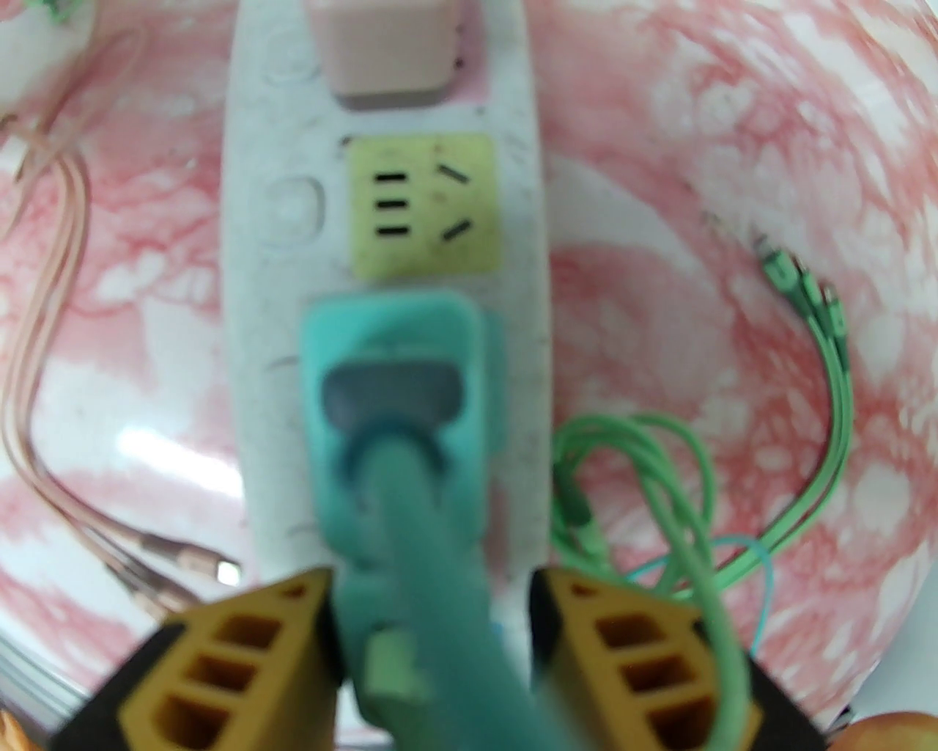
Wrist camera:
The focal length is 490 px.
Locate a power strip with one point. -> (253,330)
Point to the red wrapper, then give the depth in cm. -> I'd need a view that shows the red wrapper, and this one doesn't.
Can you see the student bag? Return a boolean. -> false
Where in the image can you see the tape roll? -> No tape roll in view, so I can't say.
